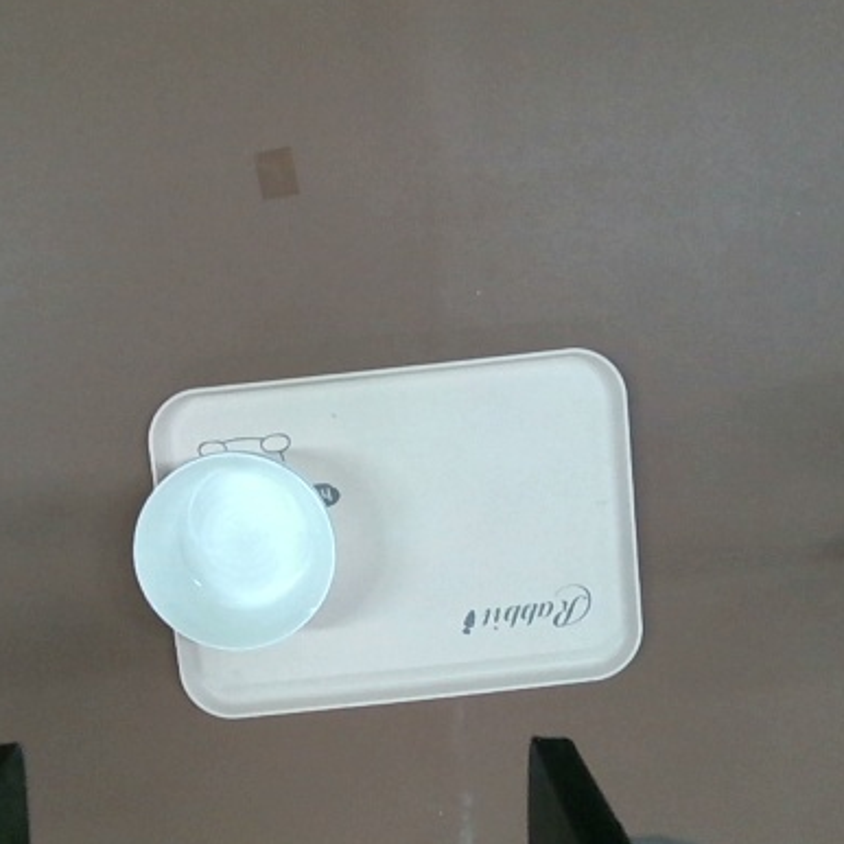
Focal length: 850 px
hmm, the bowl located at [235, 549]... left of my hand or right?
left
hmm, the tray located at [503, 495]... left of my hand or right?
right
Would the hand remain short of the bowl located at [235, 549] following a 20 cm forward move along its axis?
yes
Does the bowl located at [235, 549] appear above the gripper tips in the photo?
yes
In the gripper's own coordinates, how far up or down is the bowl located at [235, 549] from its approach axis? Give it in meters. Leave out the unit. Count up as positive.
-0.043
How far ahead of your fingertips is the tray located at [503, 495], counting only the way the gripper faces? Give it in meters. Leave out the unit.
0.387
